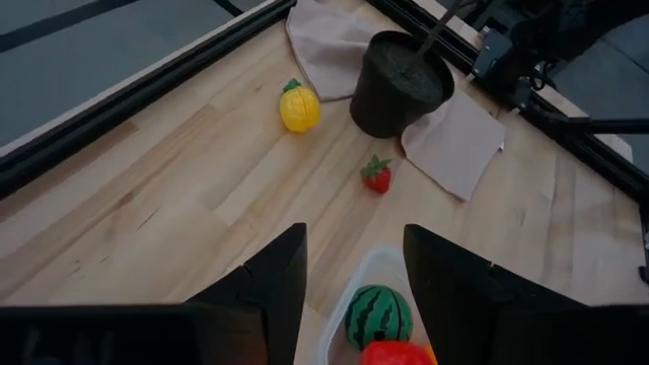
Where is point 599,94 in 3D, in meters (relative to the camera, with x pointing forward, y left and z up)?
(2.659, -2.232, 0.744)

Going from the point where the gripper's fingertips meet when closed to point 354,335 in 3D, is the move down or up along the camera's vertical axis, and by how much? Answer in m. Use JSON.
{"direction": "down", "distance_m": 0.108}

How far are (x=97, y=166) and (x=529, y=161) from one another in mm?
625

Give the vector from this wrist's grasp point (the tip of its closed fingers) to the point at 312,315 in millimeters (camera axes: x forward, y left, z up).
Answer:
(203, 23, -105)

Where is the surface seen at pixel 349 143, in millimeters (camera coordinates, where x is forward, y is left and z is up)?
(433, -30, 56)

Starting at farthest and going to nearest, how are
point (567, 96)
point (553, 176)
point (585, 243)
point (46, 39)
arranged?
point (567, 96), point (46, 39), point (553, 176), point (585, 243)

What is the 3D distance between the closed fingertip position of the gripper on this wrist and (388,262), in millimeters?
186

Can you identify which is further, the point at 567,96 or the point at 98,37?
the point at 567,96

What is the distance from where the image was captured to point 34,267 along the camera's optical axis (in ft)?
0.83

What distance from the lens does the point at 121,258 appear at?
0.28 m

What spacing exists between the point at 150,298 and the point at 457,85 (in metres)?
0.57

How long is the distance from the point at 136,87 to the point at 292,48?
8.98 inches

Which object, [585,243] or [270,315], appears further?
[585,243]

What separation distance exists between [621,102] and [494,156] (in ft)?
10.44

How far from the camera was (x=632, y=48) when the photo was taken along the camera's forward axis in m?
3.50

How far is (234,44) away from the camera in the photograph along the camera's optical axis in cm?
43.5

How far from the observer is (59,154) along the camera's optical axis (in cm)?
29.1

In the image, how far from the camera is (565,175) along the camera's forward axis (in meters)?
0.59

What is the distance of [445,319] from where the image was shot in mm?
77

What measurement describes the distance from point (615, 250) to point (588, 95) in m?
2.72

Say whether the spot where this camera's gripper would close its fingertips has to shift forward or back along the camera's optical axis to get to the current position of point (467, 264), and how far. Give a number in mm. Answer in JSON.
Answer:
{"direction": "back", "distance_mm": 35}

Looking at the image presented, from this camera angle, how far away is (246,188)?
35.0 cm

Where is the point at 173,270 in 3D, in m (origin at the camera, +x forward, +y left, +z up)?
(0.288, 0.135, -0.074)

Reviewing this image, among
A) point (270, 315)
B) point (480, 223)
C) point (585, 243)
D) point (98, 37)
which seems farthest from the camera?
point (98, 37)

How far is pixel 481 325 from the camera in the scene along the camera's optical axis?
6.3 cm

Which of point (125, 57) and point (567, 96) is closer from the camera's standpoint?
point (125, 57)

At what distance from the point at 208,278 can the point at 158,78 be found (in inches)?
8.82
